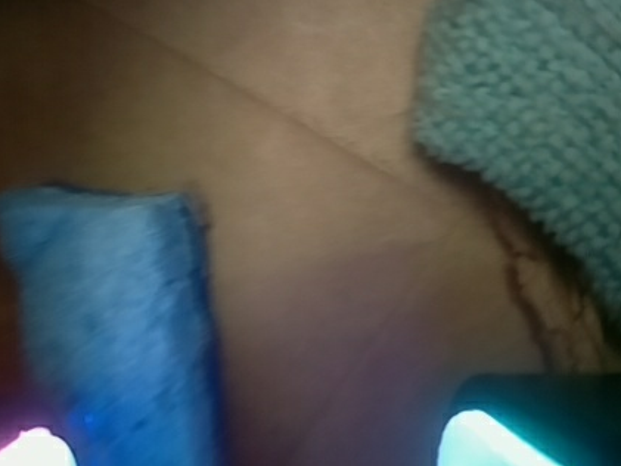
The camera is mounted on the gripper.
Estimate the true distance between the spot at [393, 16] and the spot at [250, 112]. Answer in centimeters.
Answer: 3.1 cm
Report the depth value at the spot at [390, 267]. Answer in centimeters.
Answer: 9.2 cm
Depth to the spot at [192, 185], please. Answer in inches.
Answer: 3.6 in
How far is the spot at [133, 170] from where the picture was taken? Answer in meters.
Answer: 0.091 m
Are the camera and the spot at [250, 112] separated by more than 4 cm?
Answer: Yes
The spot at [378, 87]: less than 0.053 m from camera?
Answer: No
